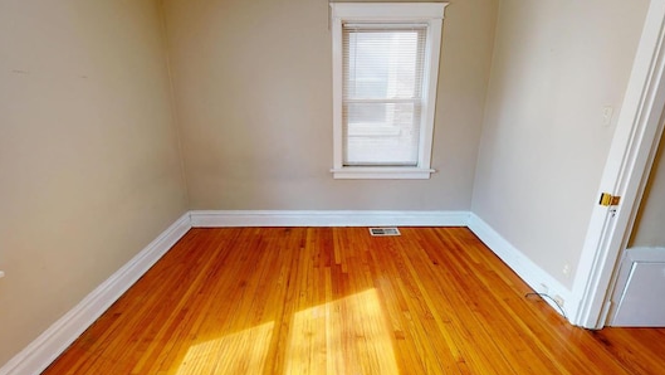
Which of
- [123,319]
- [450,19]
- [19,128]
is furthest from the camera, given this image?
[450,19]

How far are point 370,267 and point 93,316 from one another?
6.41 feet

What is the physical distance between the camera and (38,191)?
59.9 inches

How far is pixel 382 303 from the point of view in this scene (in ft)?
6.78

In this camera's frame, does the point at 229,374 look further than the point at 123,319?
No

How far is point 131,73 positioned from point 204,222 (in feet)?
5.29

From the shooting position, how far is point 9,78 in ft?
4.50

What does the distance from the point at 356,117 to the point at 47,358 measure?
2.78 meters

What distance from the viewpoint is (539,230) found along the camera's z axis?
2214 mm

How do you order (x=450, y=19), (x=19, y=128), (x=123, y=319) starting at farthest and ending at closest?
(x=450, y=19), (x=123, y=319), (x=19, y=128)

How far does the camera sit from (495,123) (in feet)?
9.05

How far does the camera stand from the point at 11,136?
139 centimetres

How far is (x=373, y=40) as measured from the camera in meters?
2.77

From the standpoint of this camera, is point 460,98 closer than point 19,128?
No

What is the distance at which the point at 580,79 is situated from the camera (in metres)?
1.82

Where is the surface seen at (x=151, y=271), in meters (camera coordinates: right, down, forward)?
(-1.50, 0.69, 2.42)

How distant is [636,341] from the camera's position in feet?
5.73

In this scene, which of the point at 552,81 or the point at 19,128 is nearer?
the point at 19,128

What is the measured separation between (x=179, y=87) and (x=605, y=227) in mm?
3430

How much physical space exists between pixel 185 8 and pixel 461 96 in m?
2.71

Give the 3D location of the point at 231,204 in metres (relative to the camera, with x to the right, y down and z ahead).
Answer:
(-1.10, 0.18, 3.20)

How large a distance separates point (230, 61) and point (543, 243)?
3038 mm

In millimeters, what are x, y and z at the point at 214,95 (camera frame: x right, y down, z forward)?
(-1158, -904, 2853)
